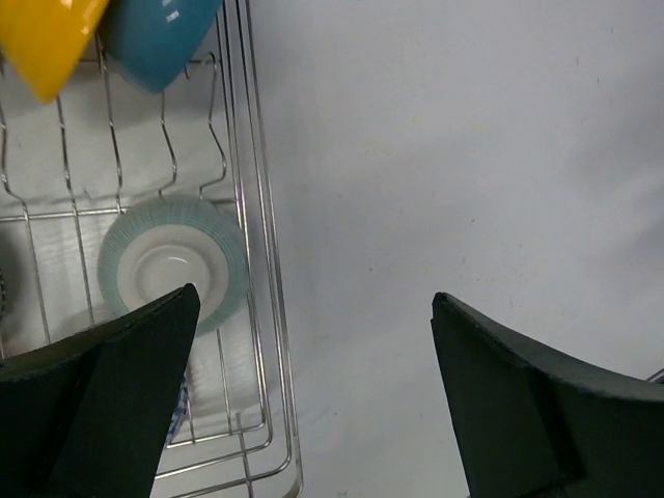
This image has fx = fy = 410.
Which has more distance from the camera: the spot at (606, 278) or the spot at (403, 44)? the spot at (606, 278)
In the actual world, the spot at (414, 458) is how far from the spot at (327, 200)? about 28.0 centimetres
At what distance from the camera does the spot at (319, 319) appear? about 37.8 centimetres
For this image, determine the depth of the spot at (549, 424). about 6.9 centimetres
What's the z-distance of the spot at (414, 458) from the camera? about 42.0 centimetres
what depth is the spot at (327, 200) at about 37.3 centimetres
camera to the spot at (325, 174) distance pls about 37.0 centimetres
